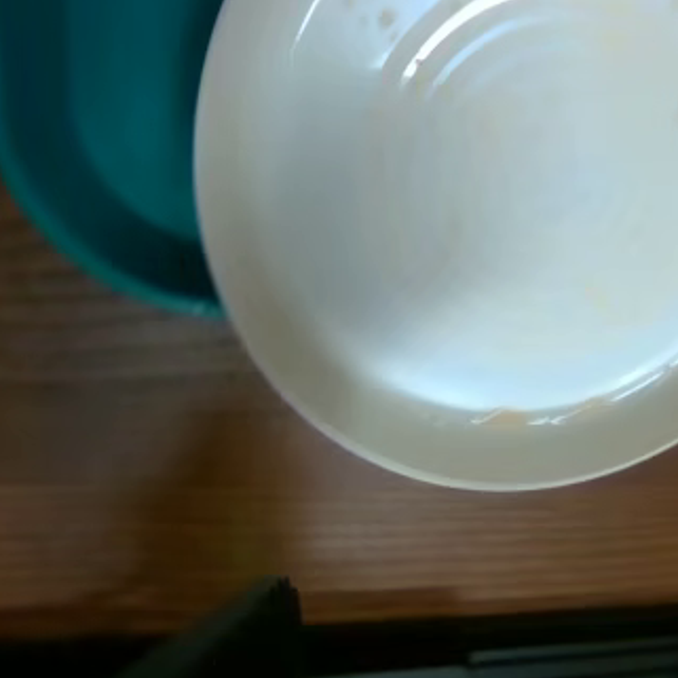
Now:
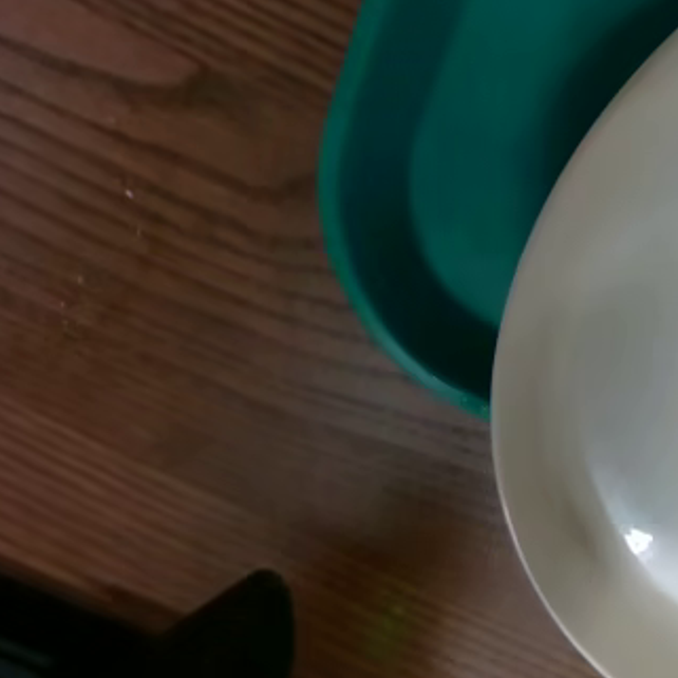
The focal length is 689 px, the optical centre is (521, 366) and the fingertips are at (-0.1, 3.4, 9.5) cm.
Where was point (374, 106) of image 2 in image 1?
[22, 90]
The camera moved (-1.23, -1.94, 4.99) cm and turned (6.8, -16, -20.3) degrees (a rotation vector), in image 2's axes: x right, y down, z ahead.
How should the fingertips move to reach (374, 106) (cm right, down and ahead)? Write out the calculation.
In image 1: (22, 90)
Lens distortion: small
Without the rotation = (22, 90) rotated by (-6.8, 16, 20.3) degrees = (371, 108)
Shift in x = 371 - 374 = -3 px, too small to triangulate
Estimated depth ≈ 13.2 cm
Right of the camera = (x - centre x) · depth / focal length = (374 - 521) · 13.2 / 689 = -2.8 cm
Down from the camera = (y - centre y) · depth / focal length = (106 - 366) · 13.2 / 689 = -5.0 cm
From the fingertips = (right, down, depth) - fingertips = (-2.8, -5.0, 13.2) - (-0.1, 3.4, 9.5) = (-2.7, -8.4, 3.7) cm
Between the fingers? no
